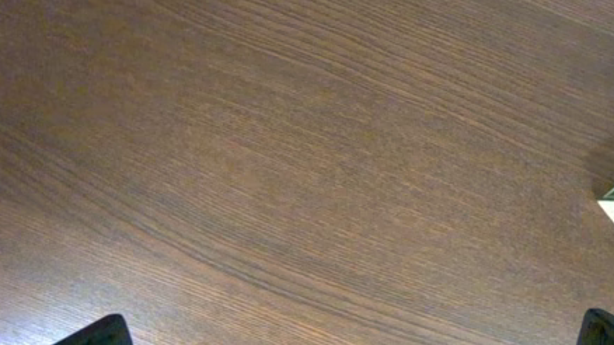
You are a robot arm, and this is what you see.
(1) distance from camera to the spot at (35, 9)?
A: 0.367 m B: 0.098 m C: 0.190 m
Solution: A
(2) Estimate the distance from the camera to the spot at (89, 68).
A: 0.359 m B: 0.255 m
Solution: A
(3) Quick sanity check: the spot at (46, 199) more than 0.6 m out from the camera?
A: No B: Yes
Solution: A
(4) Are the camera and the spot at (0, 222) separated by more than 0.2 m?
A: Yes B: No
Solution: A
(5) Give the depth of the spot at (279, 108) relative to the camera.
A: 0.185 m B: 0.341 m
Solution: B
(6) distance from camera to the spot at (376, 124)?
A: 0.183 m B: 0.056 m C: 0.101 m D: 0.332 m
Solution: D
